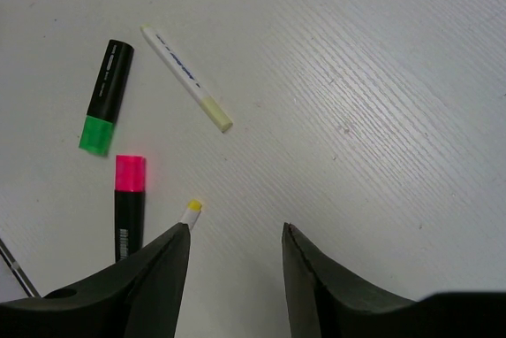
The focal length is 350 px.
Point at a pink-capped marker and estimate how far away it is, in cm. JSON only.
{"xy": [131, 166], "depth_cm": 31.0}
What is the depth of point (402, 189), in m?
0.261
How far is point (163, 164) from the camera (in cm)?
31.6
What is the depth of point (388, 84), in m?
0.262
